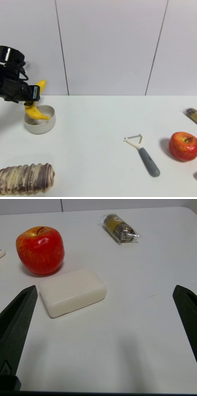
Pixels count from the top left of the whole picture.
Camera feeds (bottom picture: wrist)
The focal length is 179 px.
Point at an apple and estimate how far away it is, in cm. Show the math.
Position in the image: (40, 250)
Edges: (35, 227), (47, 275)
Apparent size = sqrt((47 - 35)^2 + (275 - 227)^2) = 49 px
Actual size ≈ 8.6 cm
Depth = focal length * actual size / apparent size = 179 * 8.6 / 49 = 31.4 cm
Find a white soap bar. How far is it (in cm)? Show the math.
Position in the image: (72, 292)
Edges: (42, 301), (101, 280)
Apparent size = sqrt((101 - 42)^2 + (301 - 280)^2) = 63 px
Actual size ≈ 9.3 cm
Depth = focal length * actual size / apparent size = 179 * 9.3 / 63 = 26.4 cm
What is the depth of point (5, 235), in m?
0.47
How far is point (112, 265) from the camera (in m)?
0.35
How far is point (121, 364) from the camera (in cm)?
20.7
